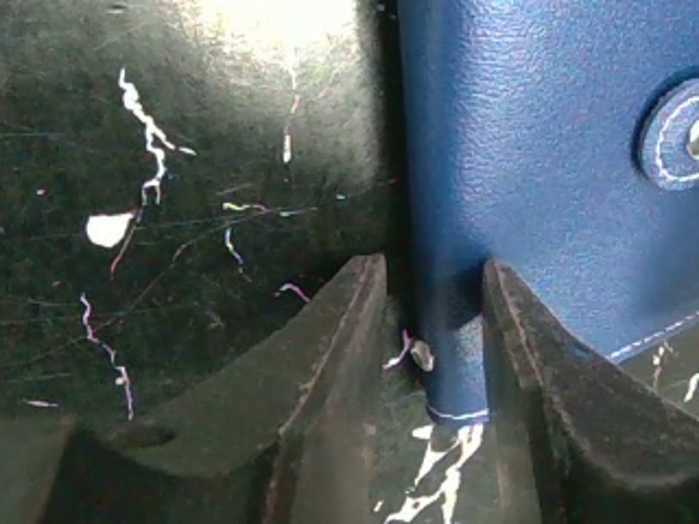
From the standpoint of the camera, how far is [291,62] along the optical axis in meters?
0.126

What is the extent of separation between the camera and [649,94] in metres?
0.137

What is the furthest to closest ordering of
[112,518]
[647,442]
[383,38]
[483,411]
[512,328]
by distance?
1. [483,411]
2. [383,38]
3. [512,328]
4. [647,442]
5. [112,518]

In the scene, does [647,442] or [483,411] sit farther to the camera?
[483,411]

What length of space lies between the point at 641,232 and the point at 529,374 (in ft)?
0.243

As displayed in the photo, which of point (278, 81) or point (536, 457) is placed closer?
point (536, 457)

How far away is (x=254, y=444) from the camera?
73 millimetres

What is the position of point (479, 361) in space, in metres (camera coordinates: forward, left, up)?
(0.156, -0.024, -0.018)

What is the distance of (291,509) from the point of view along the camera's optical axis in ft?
0.252

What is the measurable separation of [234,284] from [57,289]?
27mm

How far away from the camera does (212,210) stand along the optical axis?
0.132m

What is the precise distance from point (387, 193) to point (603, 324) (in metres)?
0.055

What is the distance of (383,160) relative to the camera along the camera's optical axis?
0.142m

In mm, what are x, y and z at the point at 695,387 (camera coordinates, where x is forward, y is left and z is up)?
(225, -93, -34)

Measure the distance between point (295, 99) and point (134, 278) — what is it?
0.118ft

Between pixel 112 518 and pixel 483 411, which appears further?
pixel 483 411

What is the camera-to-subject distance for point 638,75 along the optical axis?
0.134m

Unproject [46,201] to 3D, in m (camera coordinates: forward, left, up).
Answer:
(0.120, 0.041, 0.008)

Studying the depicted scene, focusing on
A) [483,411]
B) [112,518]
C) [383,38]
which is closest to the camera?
[112,518]

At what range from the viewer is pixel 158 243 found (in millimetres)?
131

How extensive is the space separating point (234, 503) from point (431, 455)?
0.133m

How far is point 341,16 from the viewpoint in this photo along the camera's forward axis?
4.95 inches
